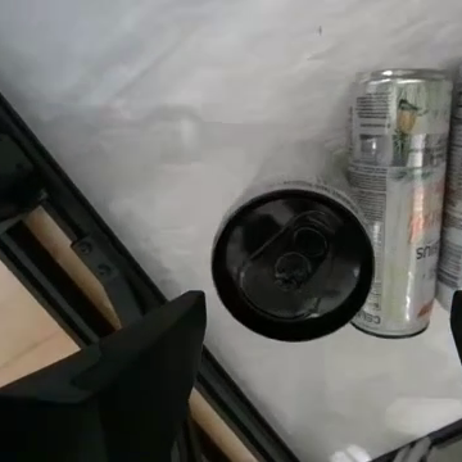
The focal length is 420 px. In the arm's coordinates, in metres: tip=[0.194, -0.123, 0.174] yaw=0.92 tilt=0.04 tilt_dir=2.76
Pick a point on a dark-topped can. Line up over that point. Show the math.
Dark-topped can: pixel (294, 263)
Where the gripper would land: (319, 267)
Error right in the picture ≈ -0.008 m
Error up in the picture ≈ 0.001 m
Picture right, in the arm's axes = (cos(yaw), sin(yaw)) = (cos(0.92), sin(0.92)) = (0.606, 0.796)
Picture up, in the arm's axes = (-sin(yaw), cos(yaw)) = (-0.796, 0.606)
Move = error right × picture right + error up × picture up = -0.008 × (0.606, 0.796) + 0.001 × (-0.796, 0.606) = (-0.006, -0.006) m
New position = tip + move = (0.194, -0.123) + (-0.006, -0.006) = (0.188, -0.129) m
Distance to move = √((-0.006)² + (-0.006)²) = 0.008 m
Already lined up (within 0.02 m)? 0.008 < 0.02, so yes
